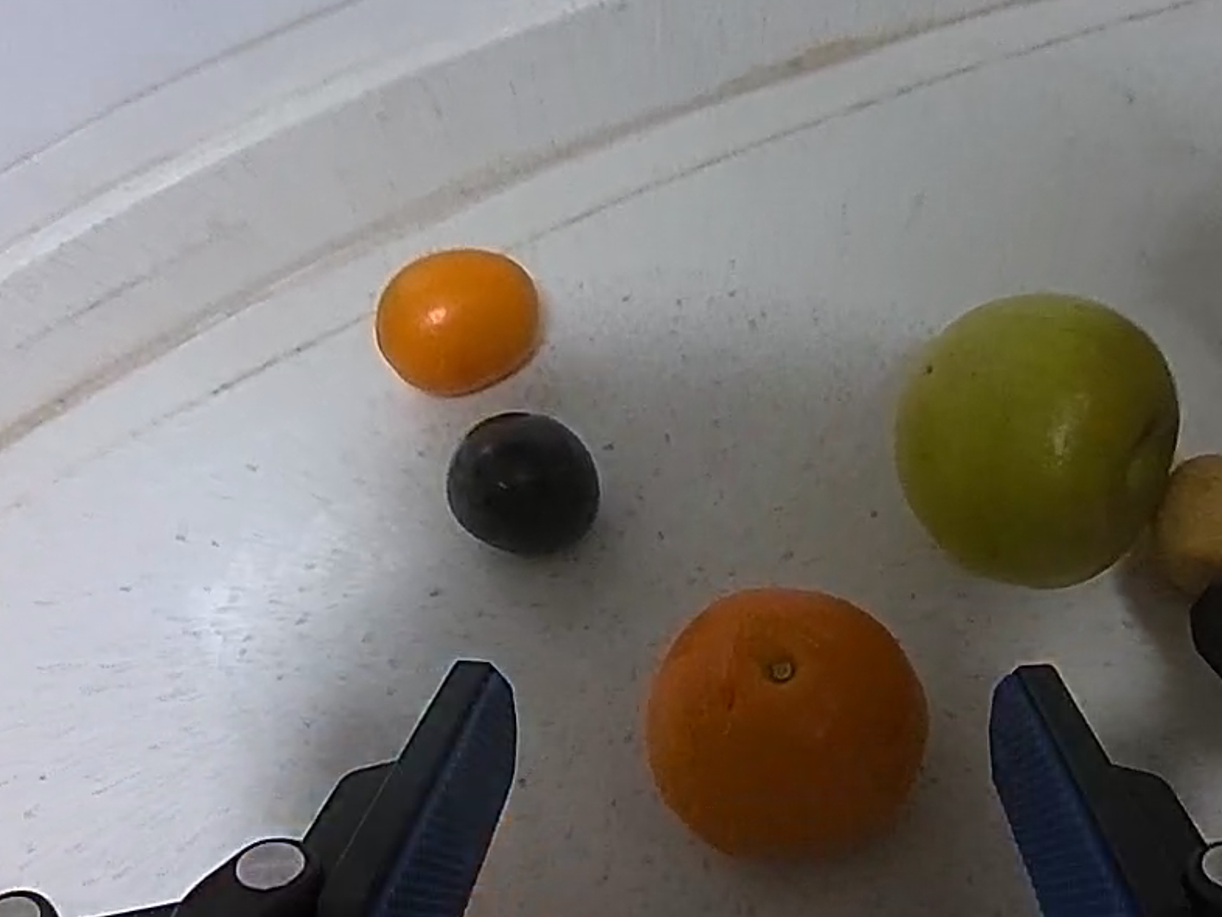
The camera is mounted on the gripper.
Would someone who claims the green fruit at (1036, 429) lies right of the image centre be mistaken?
no
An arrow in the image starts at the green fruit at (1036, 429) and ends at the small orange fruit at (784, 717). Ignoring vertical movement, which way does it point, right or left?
left
